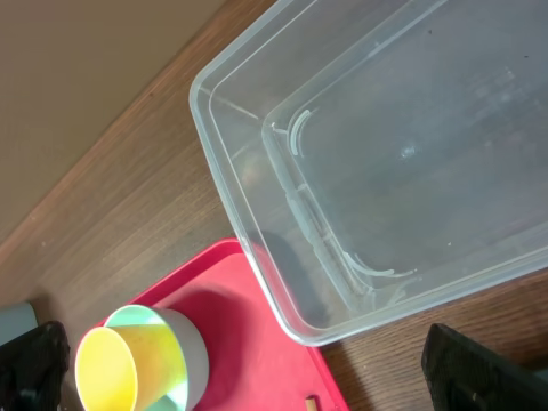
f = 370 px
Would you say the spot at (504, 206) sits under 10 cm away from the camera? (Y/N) N
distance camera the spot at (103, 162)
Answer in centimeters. approx. 43.9 cm
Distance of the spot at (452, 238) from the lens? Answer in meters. approx. 0.258 m
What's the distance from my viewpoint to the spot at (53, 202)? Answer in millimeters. approx. 483 mm
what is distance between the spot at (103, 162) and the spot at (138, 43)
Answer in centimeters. approx. 15.5 cm
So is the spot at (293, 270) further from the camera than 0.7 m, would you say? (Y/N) N
